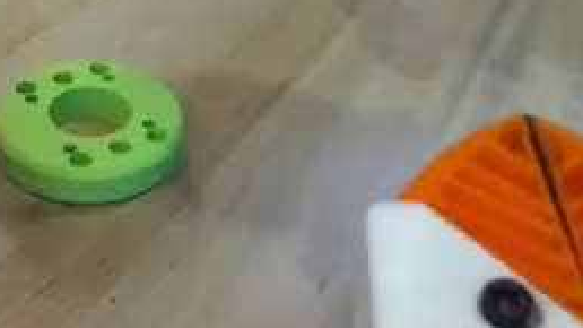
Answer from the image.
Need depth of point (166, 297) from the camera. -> roughly 34.7 cm
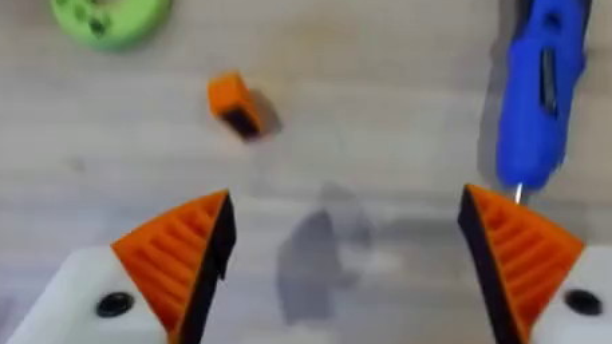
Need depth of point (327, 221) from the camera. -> roughly 37.5 cm
